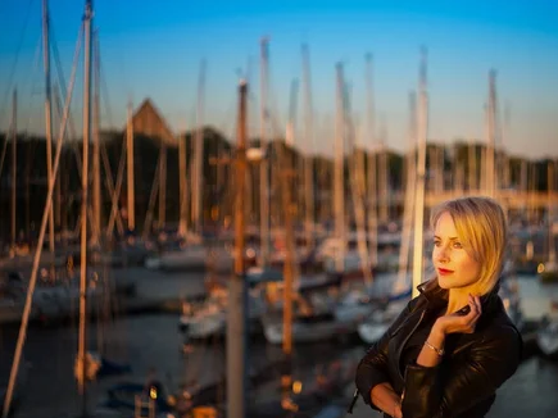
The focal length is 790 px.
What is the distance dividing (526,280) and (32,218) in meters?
19.9

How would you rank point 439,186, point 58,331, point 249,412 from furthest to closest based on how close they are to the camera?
point 439,186 → point 249,412 → point 58,331

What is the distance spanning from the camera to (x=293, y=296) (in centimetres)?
1336

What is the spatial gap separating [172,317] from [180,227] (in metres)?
6.04

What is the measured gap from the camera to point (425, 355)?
1.12 m

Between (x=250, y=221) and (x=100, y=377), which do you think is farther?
(x=250, y=221)

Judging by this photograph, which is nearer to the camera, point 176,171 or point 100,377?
point 100,377

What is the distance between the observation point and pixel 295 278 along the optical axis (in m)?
17.0

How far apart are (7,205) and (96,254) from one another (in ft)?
11.4

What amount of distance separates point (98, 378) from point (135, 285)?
666cm

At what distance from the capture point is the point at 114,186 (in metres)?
8.75

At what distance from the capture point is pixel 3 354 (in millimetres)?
3326

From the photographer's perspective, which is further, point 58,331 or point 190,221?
point 190,221

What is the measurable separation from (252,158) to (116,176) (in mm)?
2346

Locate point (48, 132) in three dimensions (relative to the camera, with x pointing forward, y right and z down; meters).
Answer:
(3.63, -1.04, -0.35)

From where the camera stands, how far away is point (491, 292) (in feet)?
3.95

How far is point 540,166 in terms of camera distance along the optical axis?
19160 millimetres

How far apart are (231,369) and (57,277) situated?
1602 mm

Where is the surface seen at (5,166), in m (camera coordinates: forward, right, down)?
(3.29, -1.11, -0.18)

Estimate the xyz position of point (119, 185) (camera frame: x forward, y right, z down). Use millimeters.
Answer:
(9374, -1860, -278)

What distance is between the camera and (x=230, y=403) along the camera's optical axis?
2823 millimetres

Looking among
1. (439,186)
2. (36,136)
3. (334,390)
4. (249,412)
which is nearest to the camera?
(36,136)

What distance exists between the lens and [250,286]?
610 inches
